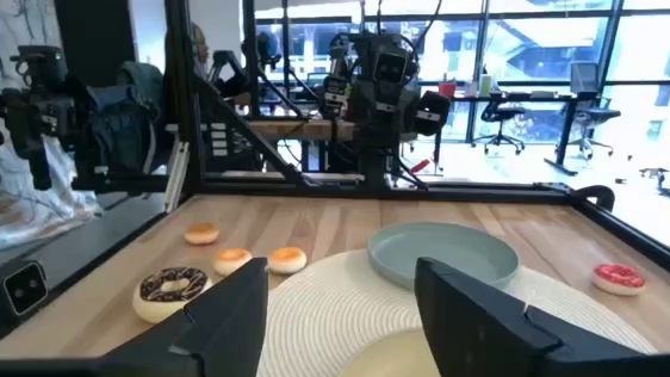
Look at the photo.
(1) Would the hand remain short of the tan donut located at (234, 257) following a 0.21 m forward move along its axis?
Solution: Yep
(2) Would the dark chocolate donut located at (169, 274) remain out ahead of the end effector after it moves 0.2 m forward?
Solution: Yep
(3) I need to line up with the dark chocolate donut located at (169, 274). How far sideways in meters?
Solution: 0.169 to the left
(4) quick check: the tan donut located at (234, 257) left or right of the tool tip
Solution: left
